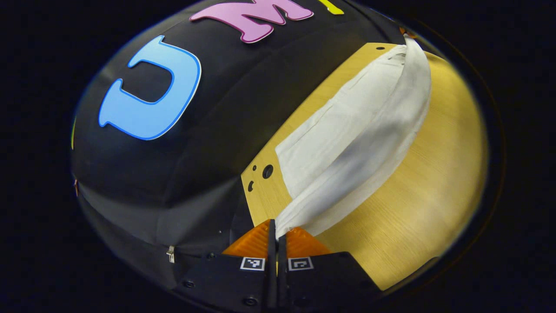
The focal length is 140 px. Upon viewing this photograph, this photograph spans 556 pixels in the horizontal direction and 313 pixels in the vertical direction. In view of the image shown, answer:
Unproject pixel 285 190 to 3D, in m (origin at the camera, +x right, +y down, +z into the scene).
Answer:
(0.019, 0.097, 0.368)

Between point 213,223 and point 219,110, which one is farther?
point 213,223

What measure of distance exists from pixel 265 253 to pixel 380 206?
213 millimetres

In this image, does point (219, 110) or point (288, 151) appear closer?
point (219, 110)

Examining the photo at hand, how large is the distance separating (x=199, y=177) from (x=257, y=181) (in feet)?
0.744

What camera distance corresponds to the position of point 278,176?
41.7 cm

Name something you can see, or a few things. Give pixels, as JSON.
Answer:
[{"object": "white trousers", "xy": [355, 144]}, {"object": "wooden table", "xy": [416, 204]}]

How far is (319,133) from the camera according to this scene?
37.1cm

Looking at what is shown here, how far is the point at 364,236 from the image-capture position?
170mm

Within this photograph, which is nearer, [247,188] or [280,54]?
[280,54]

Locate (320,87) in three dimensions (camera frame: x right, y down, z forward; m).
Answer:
(0.173, -0.328, 0.475)

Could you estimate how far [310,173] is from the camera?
13.06 inches

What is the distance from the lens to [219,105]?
341 millimetres

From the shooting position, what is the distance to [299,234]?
98 millimetres

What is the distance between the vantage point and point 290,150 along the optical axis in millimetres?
431

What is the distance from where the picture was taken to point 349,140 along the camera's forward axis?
11.36 inches

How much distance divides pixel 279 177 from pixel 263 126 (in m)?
0.216

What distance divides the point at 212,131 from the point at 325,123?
1.107ft
